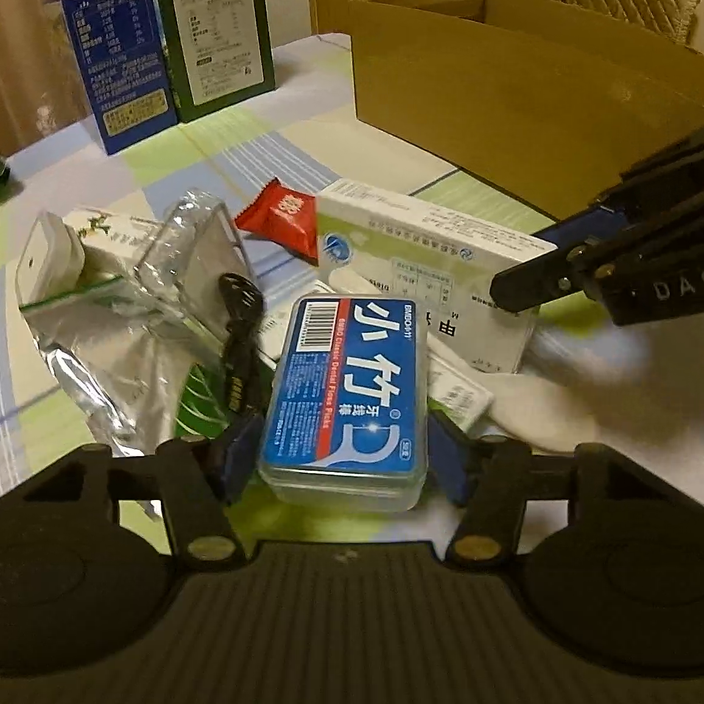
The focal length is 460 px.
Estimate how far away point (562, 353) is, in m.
0.23
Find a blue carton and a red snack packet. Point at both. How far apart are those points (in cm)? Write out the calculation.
Blue carton: at (112, 35), depth ≈ 33.9 cm
Red snack packet: at (282, 218), depth ≈ 28.6 cm
Gap in the image plane ≈ 27.7 cm
Depth gap = 33.9 − 28.6 = 5.3 cm
Total distance = √(gap in the image plane² + depth gap²) = √(27.7² + 5.3²) = 28.2 cm
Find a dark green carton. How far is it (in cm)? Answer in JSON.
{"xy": [215, 23], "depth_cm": 39.5}
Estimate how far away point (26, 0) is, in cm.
78.0
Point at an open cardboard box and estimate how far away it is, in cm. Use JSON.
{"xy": [532, 90], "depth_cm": 25.5}
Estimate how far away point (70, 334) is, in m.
0.21
